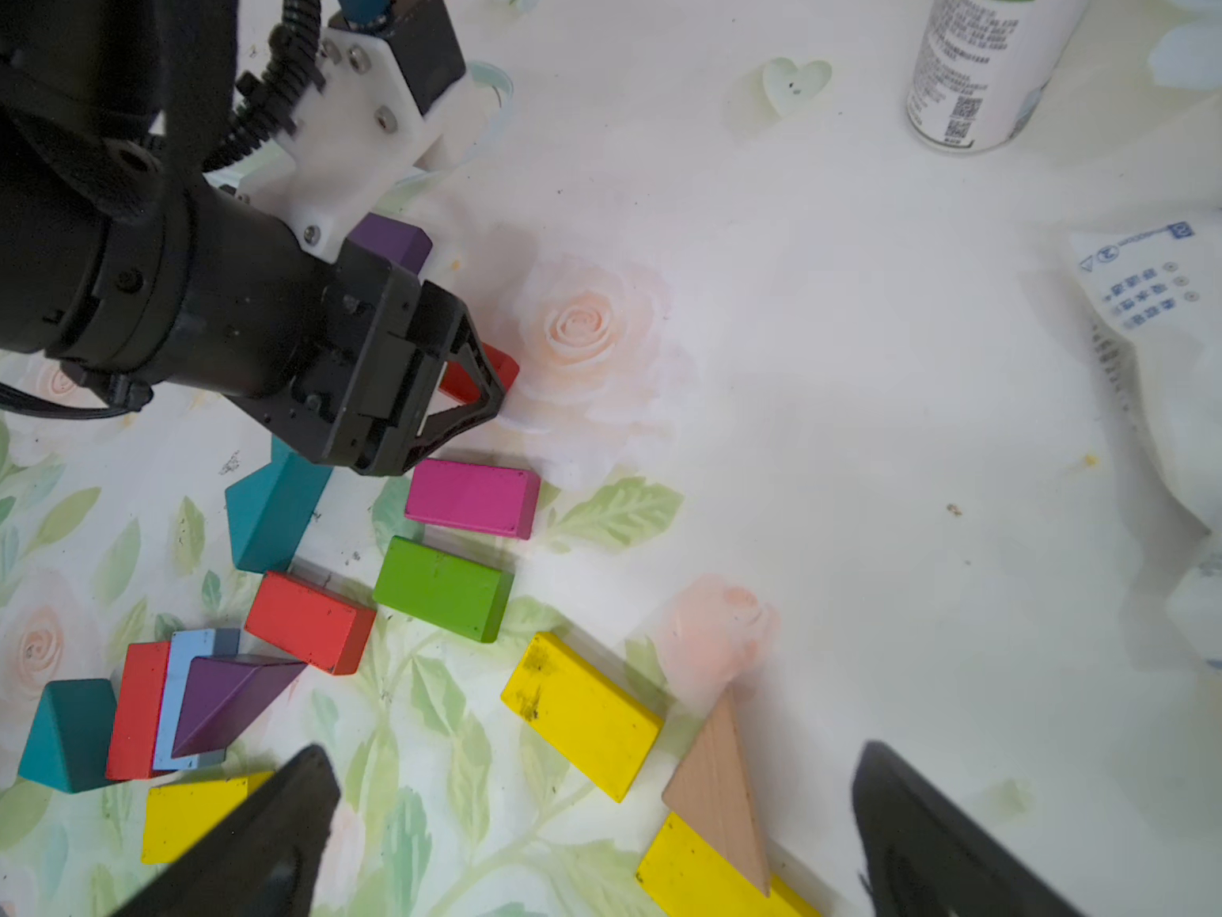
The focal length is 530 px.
The span of one of the yellow blocks from edge to edge is 3.2 cm.
The estimate for the length of one of the yellow blocks is 5.9 cm.
The distance from the camera to the green block at pixel (441, 586) comes out to 23.6 cm.
The yellow blocks and the magenta block at pixel (471, 499) differ in depth, and the closer of them is the yellow blocks.
